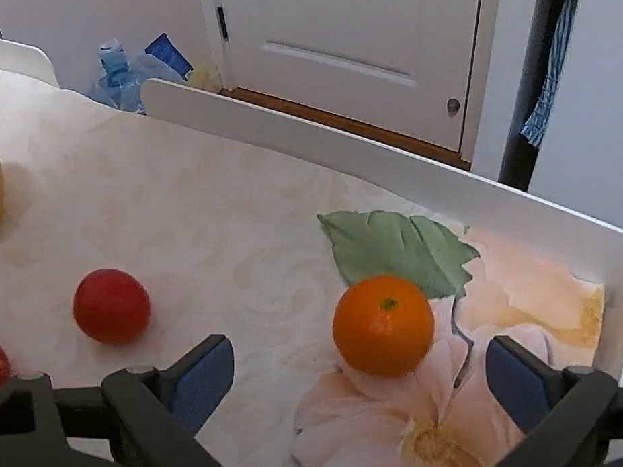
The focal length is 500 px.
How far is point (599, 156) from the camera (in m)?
0.245
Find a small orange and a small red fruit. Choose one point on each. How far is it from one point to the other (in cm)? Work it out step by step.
Small orange: pixel (382, 326), depth ≈ 16.9 cm
Small red fruit: pixel (113, 308), depth ≈ 18.0 cm
Offset in the image plane ≈ 10.4 cm
Depth offset = 18.0 - 16.9 = 1.1 cm
Total distance = √(offset in the image plane² + depth offset²) = √(10.4² + 1.1²) = 10.5 cm
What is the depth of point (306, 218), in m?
0.227
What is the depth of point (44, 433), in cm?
6.3
